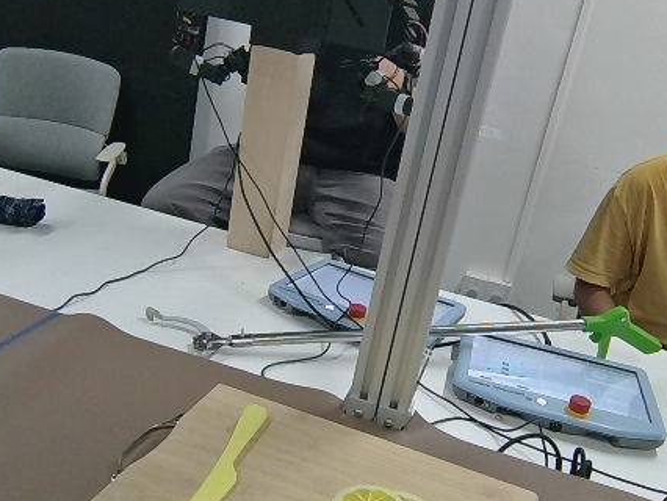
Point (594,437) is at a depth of 1.0m.
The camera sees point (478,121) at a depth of 0.6m.
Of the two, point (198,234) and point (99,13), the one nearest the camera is point (198,234).
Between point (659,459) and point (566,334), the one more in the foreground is point (659,459).
